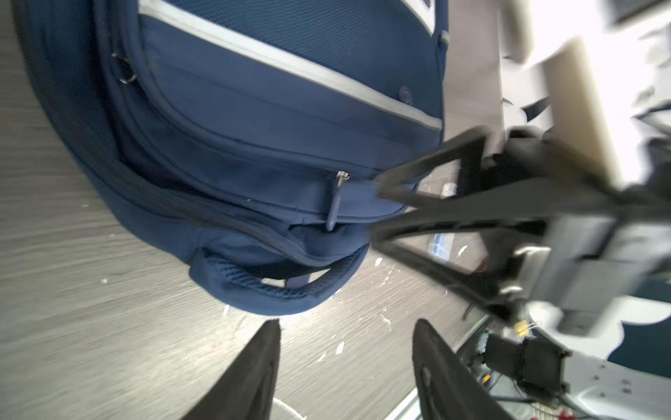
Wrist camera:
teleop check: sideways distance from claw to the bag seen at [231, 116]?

left by 6.1 centimeters

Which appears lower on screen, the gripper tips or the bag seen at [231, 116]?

the gripper tips

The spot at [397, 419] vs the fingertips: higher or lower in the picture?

lower

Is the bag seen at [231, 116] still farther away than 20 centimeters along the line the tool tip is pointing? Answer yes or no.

no

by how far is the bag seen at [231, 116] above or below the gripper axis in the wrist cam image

up by 6.9 centimeters

